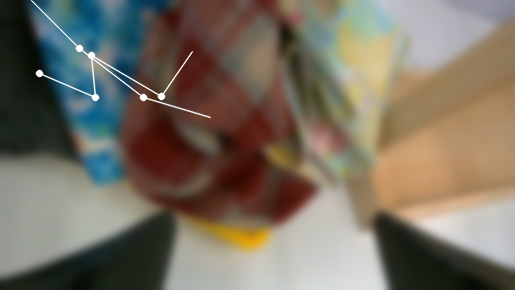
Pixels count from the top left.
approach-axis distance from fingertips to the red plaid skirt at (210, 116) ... 9.0 centimeters
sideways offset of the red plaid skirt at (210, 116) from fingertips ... Left 4.5 centimeters
